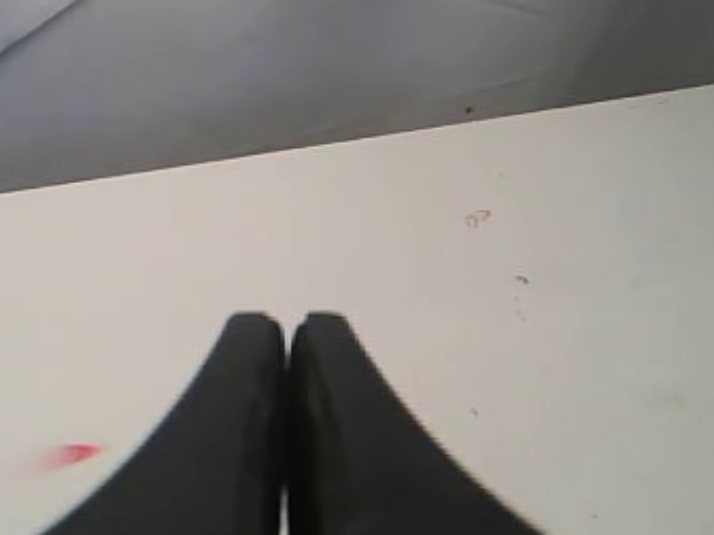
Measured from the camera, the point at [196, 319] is 544 millimeters away.
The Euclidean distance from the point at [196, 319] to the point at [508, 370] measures 166 millimeters.
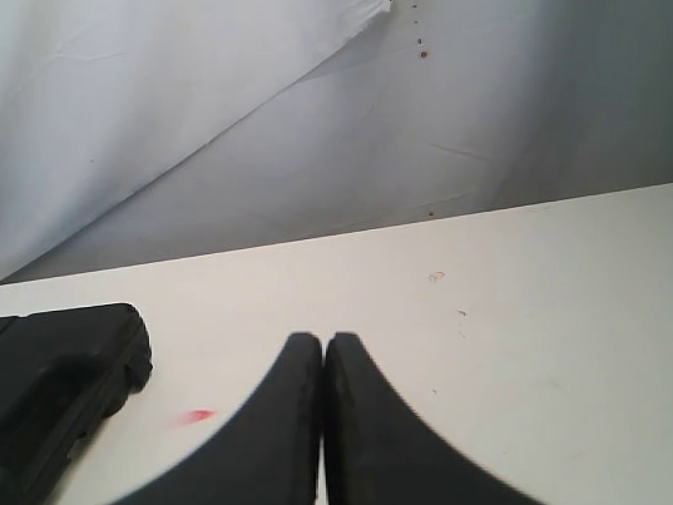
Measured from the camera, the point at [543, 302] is 517 millimeters away.
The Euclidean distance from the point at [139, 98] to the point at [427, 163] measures 445 millimeters.
